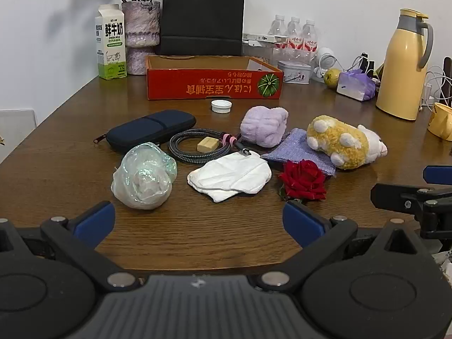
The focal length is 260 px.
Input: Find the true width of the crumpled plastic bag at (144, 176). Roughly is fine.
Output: Roughly 55 mm
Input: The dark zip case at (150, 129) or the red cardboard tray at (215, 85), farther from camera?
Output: The red cardboard tray
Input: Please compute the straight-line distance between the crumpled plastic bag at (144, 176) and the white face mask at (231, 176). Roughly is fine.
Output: Roughly 112 mm
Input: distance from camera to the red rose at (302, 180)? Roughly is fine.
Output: Roughly 274 mm
